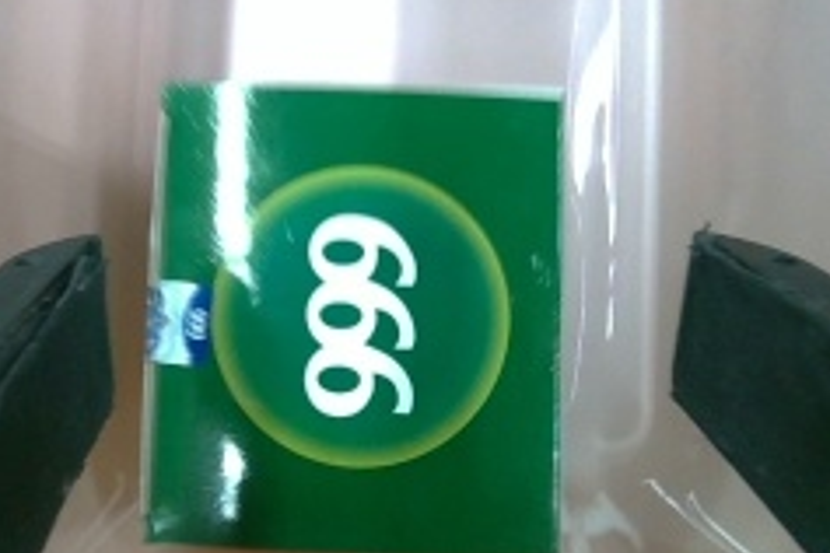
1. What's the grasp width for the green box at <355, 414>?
7.6 cm
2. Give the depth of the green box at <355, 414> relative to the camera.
14.2 cm
